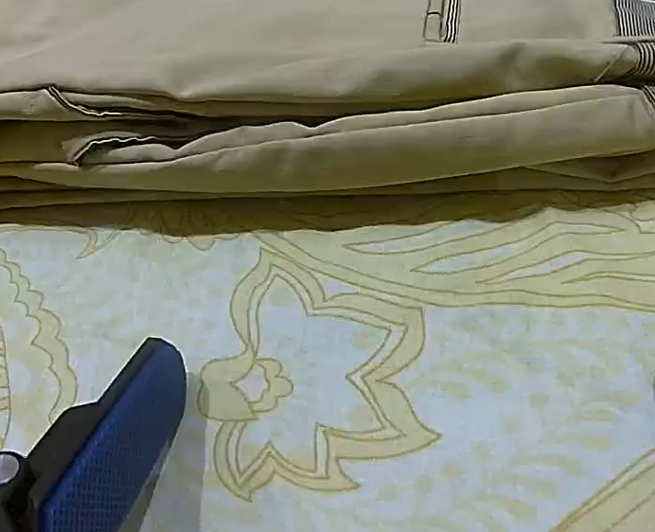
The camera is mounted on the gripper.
The distance from the camera to the surface at (127, 194) is 16.6 cm.
The distance from the camera to the surface at (620, 354) is 11.5 cm.
The distance from the camera to the surface at (545, 415) is 11.0 cm.
The distance from the camera to the surface at (379, 434) is 11.3 cm.
The distance from the camera to the surface at (79, 183) is 16.0 cm.
The distance from the camera to the surface at (251, 163) is 14.6 cm.
The z-distance from the camera to the surface at (326, 77) is 14.5 cm.
Taking depth into account, the surface at (79, 183) and the surface at (326, 77) are 7.9 cm apart.
